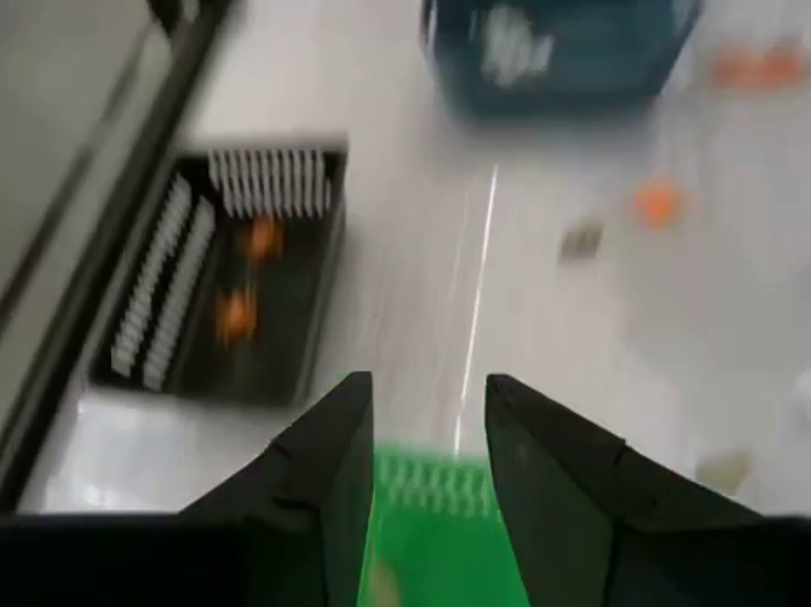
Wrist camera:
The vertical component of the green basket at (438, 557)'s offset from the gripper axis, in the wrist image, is 141 mm down.
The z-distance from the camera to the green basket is 254 mm.
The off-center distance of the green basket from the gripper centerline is 16 mm to the right.
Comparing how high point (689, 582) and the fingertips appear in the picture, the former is lower.
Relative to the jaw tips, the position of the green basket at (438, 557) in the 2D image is lower.
